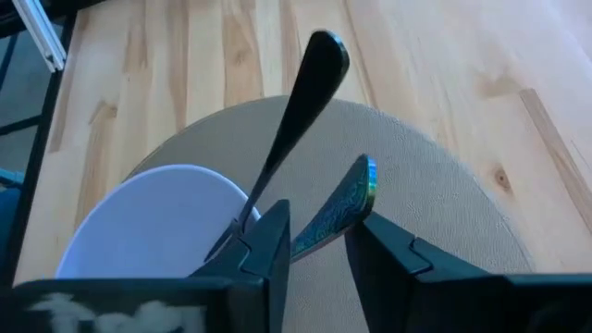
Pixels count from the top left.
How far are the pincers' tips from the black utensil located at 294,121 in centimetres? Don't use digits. four centimetres
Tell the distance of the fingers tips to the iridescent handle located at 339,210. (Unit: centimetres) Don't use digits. two centimetres
